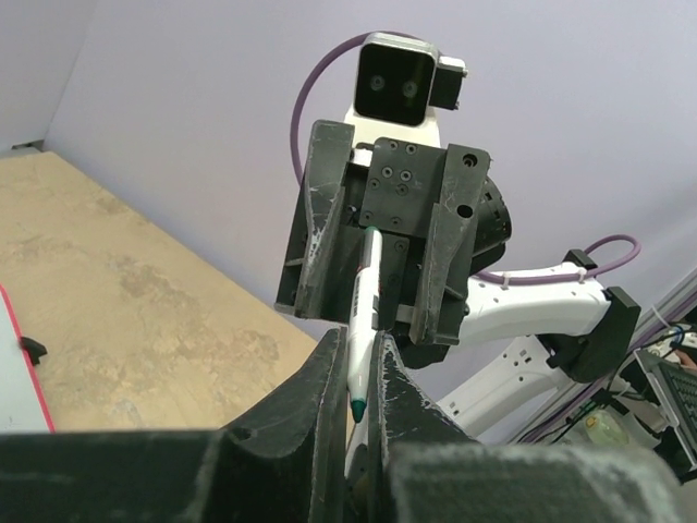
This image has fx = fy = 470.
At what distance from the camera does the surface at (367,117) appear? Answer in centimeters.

26.9 centimeters

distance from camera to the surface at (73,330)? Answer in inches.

24.1 inches

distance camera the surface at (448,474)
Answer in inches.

1.2 inches

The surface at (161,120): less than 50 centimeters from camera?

No

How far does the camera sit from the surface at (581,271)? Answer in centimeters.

45.8 centimeters

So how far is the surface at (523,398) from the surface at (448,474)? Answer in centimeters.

54.7 centimeters

